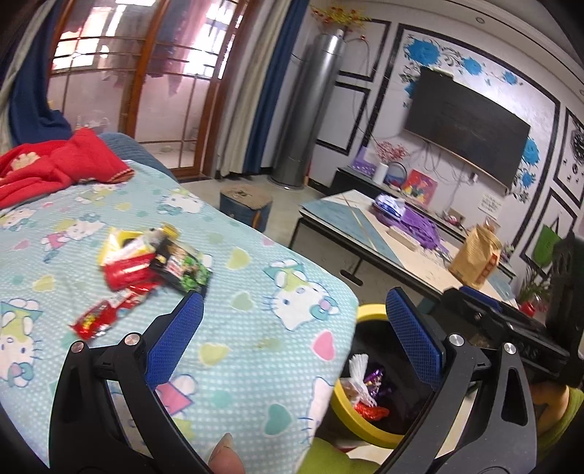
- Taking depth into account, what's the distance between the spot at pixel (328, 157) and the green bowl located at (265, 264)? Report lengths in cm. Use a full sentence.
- I don't see the green bowl anywhere in the frame.
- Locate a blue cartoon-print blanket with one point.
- (256, 350)
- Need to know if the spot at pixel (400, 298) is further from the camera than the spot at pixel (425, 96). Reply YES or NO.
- NO
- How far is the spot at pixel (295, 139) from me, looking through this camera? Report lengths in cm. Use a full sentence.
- By my estimate, the spot at pixel (295, 139) is 219 centimeters from the camera.
